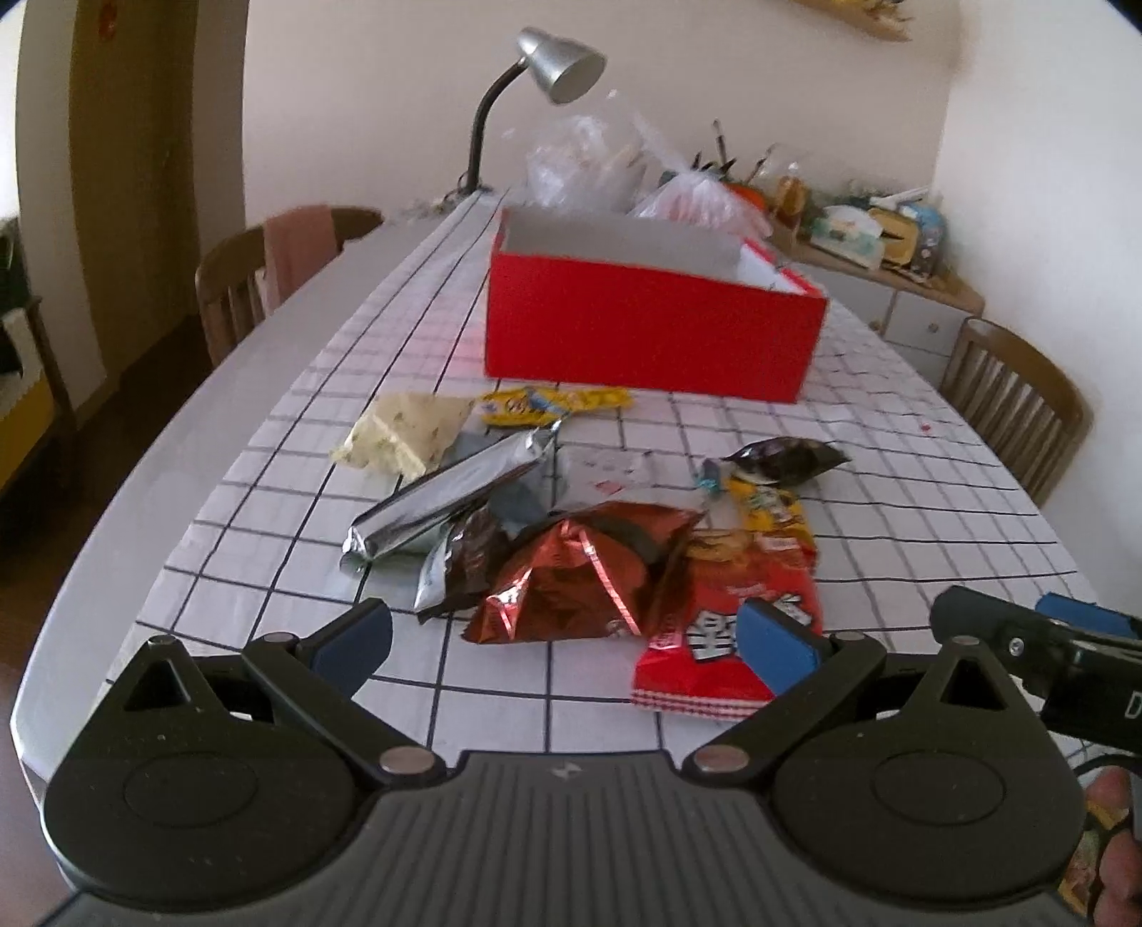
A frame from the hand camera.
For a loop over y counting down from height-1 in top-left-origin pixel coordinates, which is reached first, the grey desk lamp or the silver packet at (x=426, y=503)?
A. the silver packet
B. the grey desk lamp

A

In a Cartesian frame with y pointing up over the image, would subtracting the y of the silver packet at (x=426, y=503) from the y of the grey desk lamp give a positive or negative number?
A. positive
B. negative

A

